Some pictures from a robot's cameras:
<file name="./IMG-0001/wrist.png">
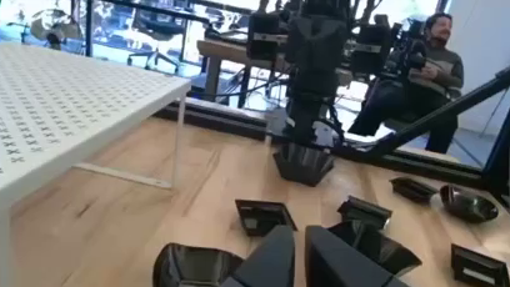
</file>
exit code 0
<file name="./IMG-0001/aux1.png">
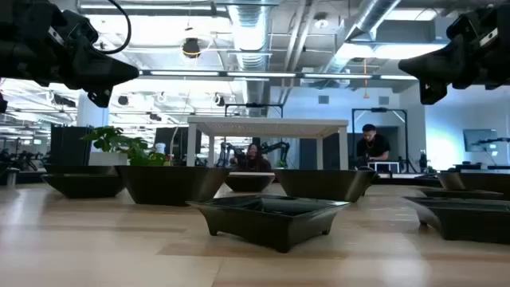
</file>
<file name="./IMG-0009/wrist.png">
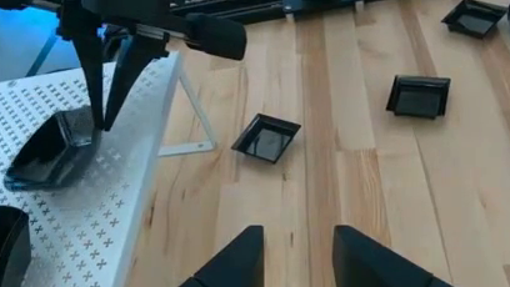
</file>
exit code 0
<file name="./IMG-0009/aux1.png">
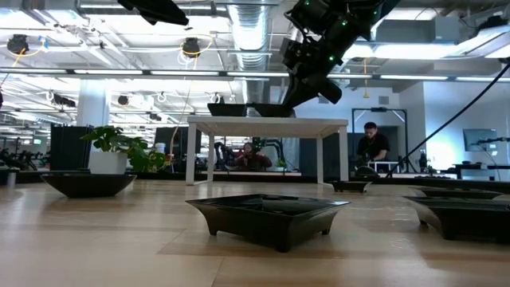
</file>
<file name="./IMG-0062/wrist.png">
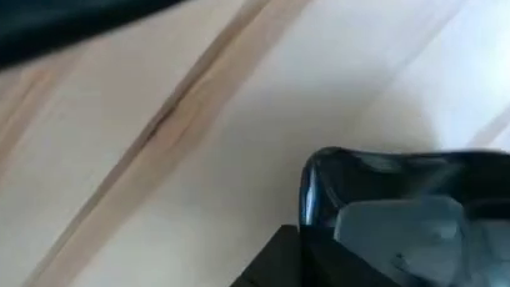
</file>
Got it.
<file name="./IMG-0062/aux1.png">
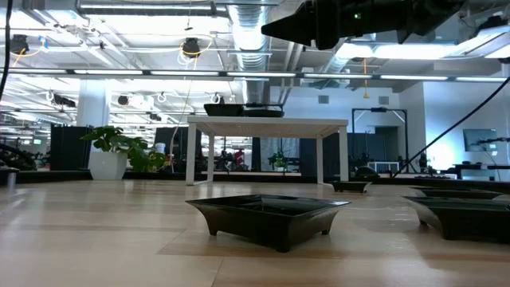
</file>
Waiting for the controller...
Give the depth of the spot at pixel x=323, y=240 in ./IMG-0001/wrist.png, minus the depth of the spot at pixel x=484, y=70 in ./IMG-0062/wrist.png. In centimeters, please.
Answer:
-2 centimetres
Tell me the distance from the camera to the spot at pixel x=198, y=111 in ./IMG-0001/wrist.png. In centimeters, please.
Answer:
80 centimetres
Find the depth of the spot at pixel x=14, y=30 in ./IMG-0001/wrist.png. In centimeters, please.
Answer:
399 centimetres
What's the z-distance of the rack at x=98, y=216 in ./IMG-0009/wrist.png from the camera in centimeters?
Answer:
29 centimetres
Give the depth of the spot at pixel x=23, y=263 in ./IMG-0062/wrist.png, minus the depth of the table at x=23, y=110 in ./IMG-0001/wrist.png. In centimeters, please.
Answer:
-18 centimetres
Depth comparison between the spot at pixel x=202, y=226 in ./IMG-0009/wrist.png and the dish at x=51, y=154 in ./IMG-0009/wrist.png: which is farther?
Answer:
The spot at pixel x=202, y=226 in ./IMG-0009/wrist.png
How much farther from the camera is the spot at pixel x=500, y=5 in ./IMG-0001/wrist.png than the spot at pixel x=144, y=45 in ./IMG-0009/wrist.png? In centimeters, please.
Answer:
341 centimetres
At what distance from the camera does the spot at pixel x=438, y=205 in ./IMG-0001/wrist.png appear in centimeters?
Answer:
62 centimetres
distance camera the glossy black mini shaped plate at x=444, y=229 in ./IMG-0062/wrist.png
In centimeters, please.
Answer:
12 centimetres
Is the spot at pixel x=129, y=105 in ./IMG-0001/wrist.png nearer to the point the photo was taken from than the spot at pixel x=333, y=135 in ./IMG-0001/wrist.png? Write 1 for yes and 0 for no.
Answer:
1
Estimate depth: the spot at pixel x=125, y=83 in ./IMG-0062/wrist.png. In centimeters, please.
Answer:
9 centimetres
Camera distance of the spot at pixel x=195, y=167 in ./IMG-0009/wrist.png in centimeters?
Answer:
49 centimetres
